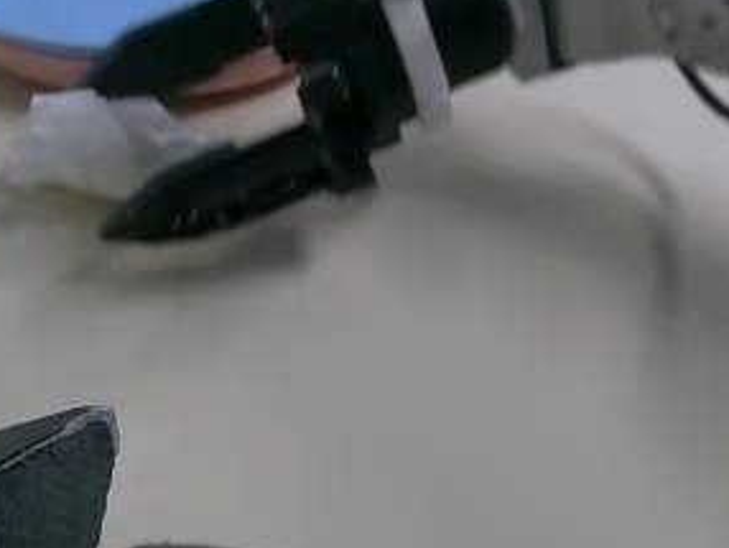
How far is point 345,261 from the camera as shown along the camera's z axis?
33.9 centimetres

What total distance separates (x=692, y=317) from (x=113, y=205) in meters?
0.20

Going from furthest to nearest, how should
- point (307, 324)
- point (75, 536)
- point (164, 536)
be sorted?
point (307, 324), point (164, 536), point (75, 536)

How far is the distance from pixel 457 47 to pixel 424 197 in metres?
0.06

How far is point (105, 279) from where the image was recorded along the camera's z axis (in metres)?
0.33

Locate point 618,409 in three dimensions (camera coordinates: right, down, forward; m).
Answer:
(0.073, 0.039, 0.289)

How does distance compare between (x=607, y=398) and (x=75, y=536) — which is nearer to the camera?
(x=75, y=536)

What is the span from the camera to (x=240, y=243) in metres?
0.34

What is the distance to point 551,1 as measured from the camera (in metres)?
0.32

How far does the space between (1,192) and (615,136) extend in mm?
235

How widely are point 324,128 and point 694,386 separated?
13.7cm

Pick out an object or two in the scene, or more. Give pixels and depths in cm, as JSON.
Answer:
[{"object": "salmon pink plate", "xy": [29, 59], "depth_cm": 39.8}]

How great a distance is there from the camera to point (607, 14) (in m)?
0.32

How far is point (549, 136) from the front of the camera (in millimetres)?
405

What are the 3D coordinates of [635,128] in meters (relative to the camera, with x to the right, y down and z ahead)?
(0.110, -0.059, 0.413)

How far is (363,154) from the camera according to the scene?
32.8cm

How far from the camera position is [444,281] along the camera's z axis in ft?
1.09

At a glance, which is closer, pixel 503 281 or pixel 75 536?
pixel 75 536
